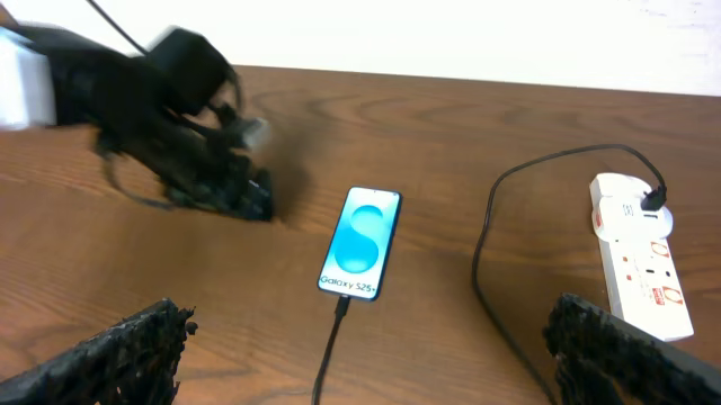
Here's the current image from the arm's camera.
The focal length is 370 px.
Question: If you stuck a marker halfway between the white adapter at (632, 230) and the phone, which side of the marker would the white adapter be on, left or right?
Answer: Right

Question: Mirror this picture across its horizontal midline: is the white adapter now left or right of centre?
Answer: Right

